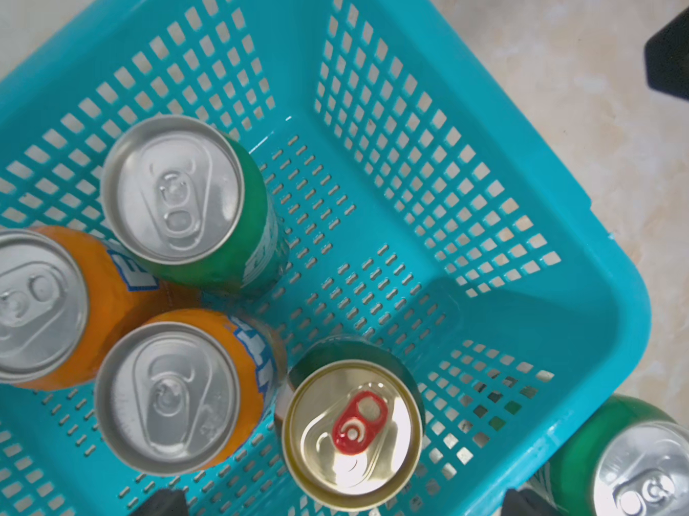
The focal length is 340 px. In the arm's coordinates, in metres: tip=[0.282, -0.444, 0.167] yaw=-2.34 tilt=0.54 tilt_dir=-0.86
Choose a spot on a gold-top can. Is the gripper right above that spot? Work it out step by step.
Gold-top can: pixel (353, 432)
Where the gripper would land: (329, 453)
Offset right in the picture: about 0.009 m
Offset up in the picture: about 0.007 m
Picture right, in the arm's axes = (cos(yaw), sin(yaw)) = (cos(-2.34), sin(-2.34)) = (-0.696, -0.718)
Picture up, in the arm's axes = (-sin(yaw), cos(yaw)) = (0.718, -0.696)
Move = offset right * picture right + offset up * picture up = 0.009 * (-0.696, -0.718) + 0.007 * (0.718, -0.696) = (-0.001, -0.011) m
New position = tip + move = (0.282, -0.444) + (-0.001, -0.011) = (0.281, -0.455) m
Distance to move = sqrt((-0.001)^2 + (-0.011)^2) = 0.011 m
Lined up (within 0.02 m)? 0.011 < 0.02, so yes
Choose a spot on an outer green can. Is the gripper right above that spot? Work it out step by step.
Outer green can: pixel (655, 491)
Where the gripper would land: (329, 453)
Offset right in the picture: about 0.132 m
Offset up in the picture: about -0.018 m
Picture right, in the arm's axes = (cos(yaw), sin(yaw)) = (cos(-2.34), sin(-2.34)) = (-0.696, -0.718)
Picture up, in the arm's axes = (-sin(yaw), cos(yaw)) = (0.718, -0.696)
Move = offset right * picture right + offset up * picture up = 0.132 * (-0.696, -0.718) + (-0.018) * (0.718, -0.696) = (-0.105, -0.082) m
New position = tip + move = (0.282, -0.444) + (-0.105, -0.082) = (0.177, -0.526) m
Distance to move = sqrt((-0.105)^2 + (-0.082)^2) = 0.133 m
Lined up (within 0.02 m)? 0.133 >= 0.02, so no
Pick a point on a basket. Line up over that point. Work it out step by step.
Basket: pixel (602, 297)
Where the gripper would land: (329, 453)
Offset right in the picture: about 0.120 m
Offset up in the picture: about 0.056 m
Picture right, in the arm's axes = (cos(yaw), sin(yaw)) = (cos(-2.34), sin(-2.34)) = (-0.696, -0.718)
Picture up, in the arm's axes = (-sin(yaw), cos(yaw)) = (0.718, -0.696)
Move = offset right * picture right + offset up * picture up = 0.120 * (-0.696, -0.718) + 0.056 * (0.718, -0.696) = (-0.043, -0.125) m
New position = tip + move = (0.282, -0.444) + (-0.043, -0.125) = (0.239, -0.569) m
Distance to move = sqrt((-0.043)^2 + (-0.125)^2) = 0.132 m
Lined up already (within 0.02 m)? 0.132 >= 0.02, so no
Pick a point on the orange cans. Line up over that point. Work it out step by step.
Orange cans: pixel (169, 399)
Where the gripper would land: (329, 453)
Offset right in the picture: about -0.059 m
Offset up in the picture: about 0.019 m
Picture right, in the arm's axes = (cos(yaw), sin(yaw)) = (cos(-2.34), sin(-2.34)) = (-0.696, -0.718)
Picture up, in the arm's axes = (-sin(yaw), cos(yaw)) = (0.718, -0.696)
Move = offset right * picture right + offset up * picture up = -0.059 * (-0.696, -0.718) + 0.019 * (0.718, -0.696) = (0.055, 0.029) m
New position = tip + move = (0.282, -0.444) + (0.055, 0.029) = (0.337, -0.415) m
Distance to move = sqrt(0.055^2 + 0.029^2) = 0.062 m
Lined up already (within 0.02 m)? 0.062 >= 0.02, so no
